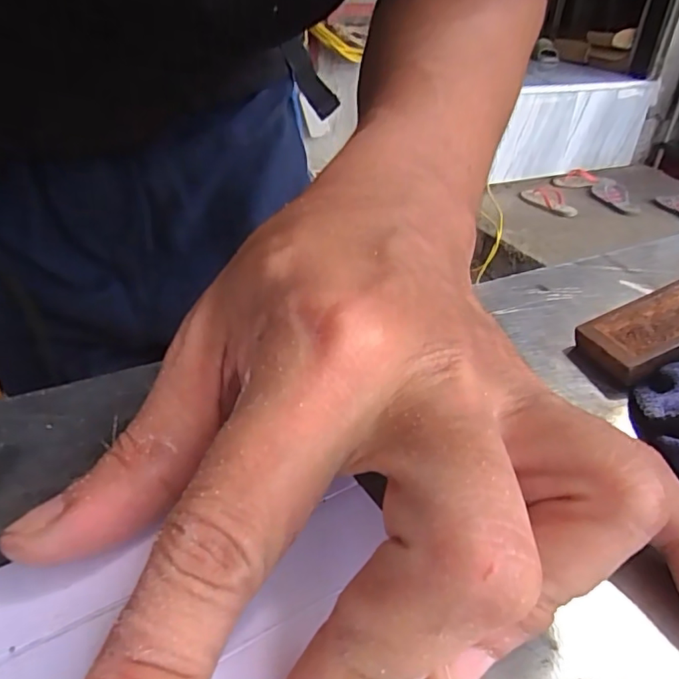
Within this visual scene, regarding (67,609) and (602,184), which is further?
(602,184)

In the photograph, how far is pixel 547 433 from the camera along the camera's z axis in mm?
97

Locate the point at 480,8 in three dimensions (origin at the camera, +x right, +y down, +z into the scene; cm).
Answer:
(6.2, -14.1, 24.8)

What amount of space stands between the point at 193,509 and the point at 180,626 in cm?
1.9

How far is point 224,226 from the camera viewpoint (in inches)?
19.30

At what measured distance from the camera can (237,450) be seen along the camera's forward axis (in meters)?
0.09

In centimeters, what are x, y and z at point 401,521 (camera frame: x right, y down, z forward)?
(0.9, 2.7, 7.4)

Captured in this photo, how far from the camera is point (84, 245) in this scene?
469 mm

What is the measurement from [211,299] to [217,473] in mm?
54

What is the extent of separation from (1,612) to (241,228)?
420mm

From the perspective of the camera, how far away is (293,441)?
0.09 m

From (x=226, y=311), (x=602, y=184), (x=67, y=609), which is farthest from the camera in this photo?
(x=602, y=184)

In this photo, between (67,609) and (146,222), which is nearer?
(67,609)

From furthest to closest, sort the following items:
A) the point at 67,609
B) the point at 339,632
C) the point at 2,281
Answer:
the point at 2,281, the point at 67,609, the point at 339,632

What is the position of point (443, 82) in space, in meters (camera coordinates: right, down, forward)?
(0.040, -0.095, 0.213)

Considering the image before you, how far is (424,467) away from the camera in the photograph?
0.08 meters

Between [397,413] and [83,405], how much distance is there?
0.10m

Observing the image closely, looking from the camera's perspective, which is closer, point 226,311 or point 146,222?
point 226,311

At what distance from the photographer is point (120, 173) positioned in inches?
17.66

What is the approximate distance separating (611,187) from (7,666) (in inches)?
100.79

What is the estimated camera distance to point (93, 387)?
0.16 m

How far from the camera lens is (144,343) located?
1.601 ft

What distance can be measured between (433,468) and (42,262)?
1.531ft
